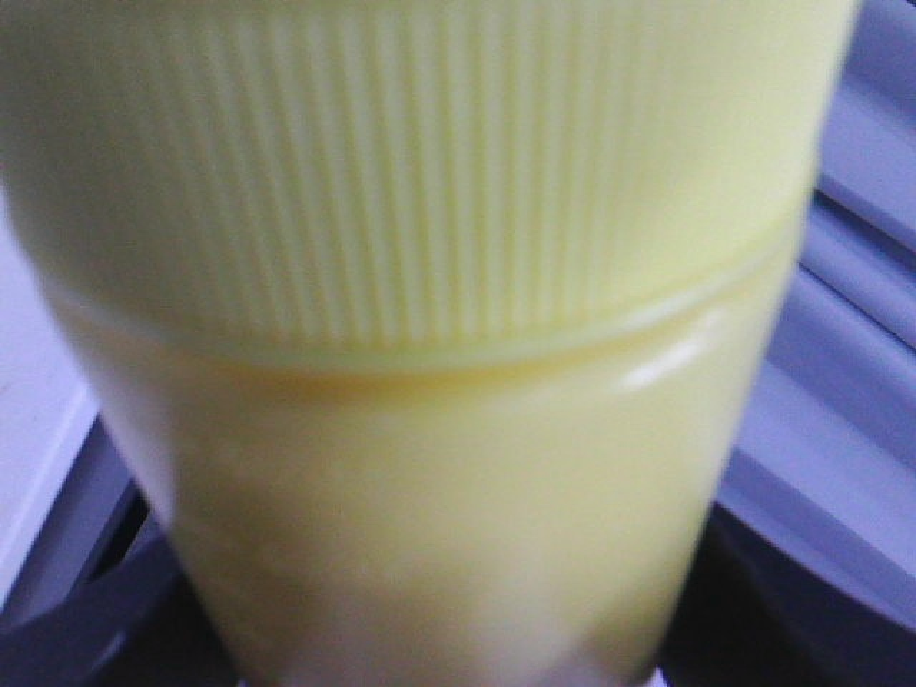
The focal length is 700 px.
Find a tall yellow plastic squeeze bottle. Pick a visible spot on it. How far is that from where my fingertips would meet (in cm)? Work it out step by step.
Where the fingertips would meet: pixel (471, 520), depth: about 11.7 cm
Tall yellow plastic squeeze bottle: pixel (411, 279), depth: about 5.1 cm
Forward = object depth - fingertip depth = 5.1 - 11.7 = -6.6 cm
Right of the fingertips: about -0.6 cm
Down from the fingertips: about -3.5 cm
Distance = sqrt(forward^2 + right^2 + down^2) = sqrt((-6.6)^2 + (-0.6)^2 + (-3.5)^2) = 7.5 cm
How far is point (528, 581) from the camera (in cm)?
6.0
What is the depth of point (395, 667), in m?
0.06
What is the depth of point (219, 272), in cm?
5.2
